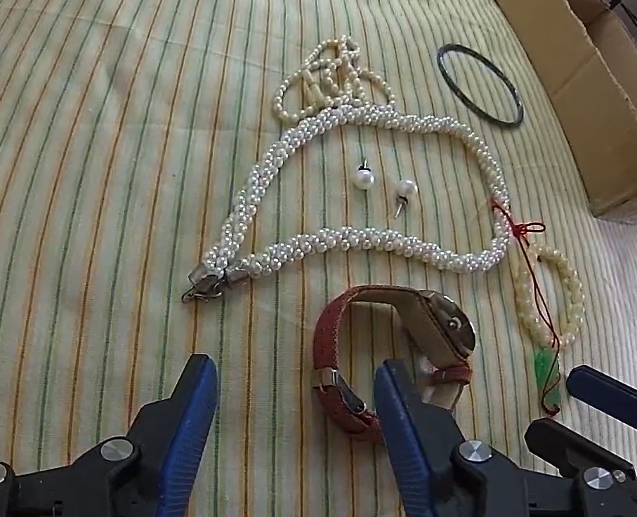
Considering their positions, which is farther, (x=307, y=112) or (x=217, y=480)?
(x=307, y=112)

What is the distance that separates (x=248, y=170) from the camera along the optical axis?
0.531 ft

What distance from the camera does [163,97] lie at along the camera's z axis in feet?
0.51

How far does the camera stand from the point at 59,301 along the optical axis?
0.12 metres

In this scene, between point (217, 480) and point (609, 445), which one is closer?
point (217, 480)

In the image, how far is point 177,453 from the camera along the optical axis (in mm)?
79

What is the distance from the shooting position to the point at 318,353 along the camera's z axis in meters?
0.14

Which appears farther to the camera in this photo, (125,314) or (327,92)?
(327,92)

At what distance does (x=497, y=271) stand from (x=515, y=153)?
0.280 feet

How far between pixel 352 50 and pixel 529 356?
180 millimetres

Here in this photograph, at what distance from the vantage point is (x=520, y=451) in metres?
0.17

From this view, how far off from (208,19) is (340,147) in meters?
0.09

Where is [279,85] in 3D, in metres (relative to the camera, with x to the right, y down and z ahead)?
(-0.016, -0.076, 0.180)

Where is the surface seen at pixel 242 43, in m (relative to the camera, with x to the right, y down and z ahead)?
(-0.034, -0.101, 0.183)

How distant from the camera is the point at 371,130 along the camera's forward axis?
19.5 cm

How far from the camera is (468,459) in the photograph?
0.07 meters

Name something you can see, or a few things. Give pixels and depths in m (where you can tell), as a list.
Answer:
- dark bangle [480,92]
- thin pearl strand [330,80]
- open cardboard box [600,95]: 0.239 m
- cream bead bracelet [553,291]
- twisted pearl necklace [361,236]
- red-strap watch [391,355]

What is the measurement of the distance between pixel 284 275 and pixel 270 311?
15 millimetres
